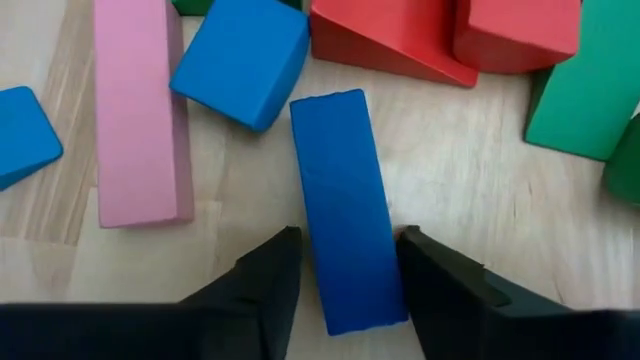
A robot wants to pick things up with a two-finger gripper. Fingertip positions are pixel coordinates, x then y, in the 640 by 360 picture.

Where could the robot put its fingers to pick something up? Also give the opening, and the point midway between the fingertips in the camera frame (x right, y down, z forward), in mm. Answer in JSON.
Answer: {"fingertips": [[272, 219], [414, 195]], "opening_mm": 47, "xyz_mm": [8, 8, 107]}

